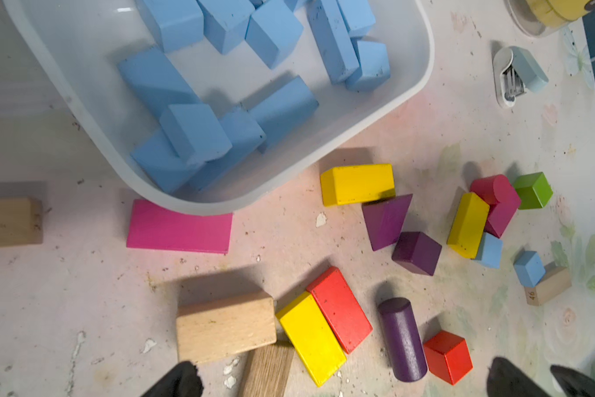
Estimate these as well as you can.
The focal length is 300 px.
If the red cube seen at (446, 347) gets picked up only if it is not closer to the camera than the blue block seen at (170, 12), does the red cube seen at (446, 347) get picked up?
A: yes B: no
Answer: A
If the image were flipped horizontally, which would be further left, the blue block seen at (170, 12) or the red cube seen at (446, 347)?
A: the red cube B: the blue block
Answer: A
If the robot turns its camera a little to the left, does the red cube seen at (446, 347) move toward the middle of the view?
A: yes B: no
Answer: B
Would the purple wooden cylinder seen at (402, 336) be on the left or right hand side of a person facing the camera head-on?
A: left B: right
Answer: A
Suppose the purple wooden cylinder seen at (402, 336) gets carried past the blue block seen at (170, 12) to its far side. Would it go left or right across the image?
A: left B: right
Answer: A
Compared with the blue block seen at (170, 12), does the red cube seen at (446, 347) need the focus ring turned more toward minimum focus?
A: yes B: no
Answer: B
